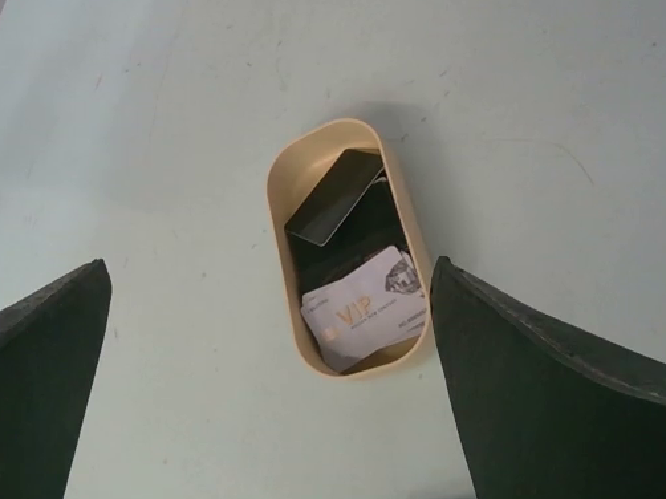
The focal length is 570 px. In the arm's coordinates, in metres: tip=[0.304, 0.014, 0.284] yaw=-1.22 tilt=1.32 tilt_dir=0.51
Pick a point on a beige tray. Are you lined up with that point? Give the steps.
Beige tray: pixel (303, 162)
Going straight down, the gripper lands at: (495, 371)
Gap right in the image ≈ -0.122 m
Gap up in the image ≈ 0.169 m
Image right, in the arm's axes = (cos(yaw), sin(yaw)) = (cos(-1.22), sin(-1.22)) = (0.344, -0.939)
Image up, in the arm's axes = (-sin(yaw), cos(yaw)) = (0.939, 0.344)
Move = gap right * image right + gap up * image up = -0.122 * (0.344, -0.939) + 0.169 * (0.939, 0.344) = (0.117, 0.173) m
Goal = tip + move = (0.304, 0.014) + (0.117, 0.173) = (0.421, 0.187) m
Distance to move = sqrt(0.117^2 + 0.173^2) = 0.209 m
Lined up (within 0.02 m)? 0.209 >= 0.02, so no
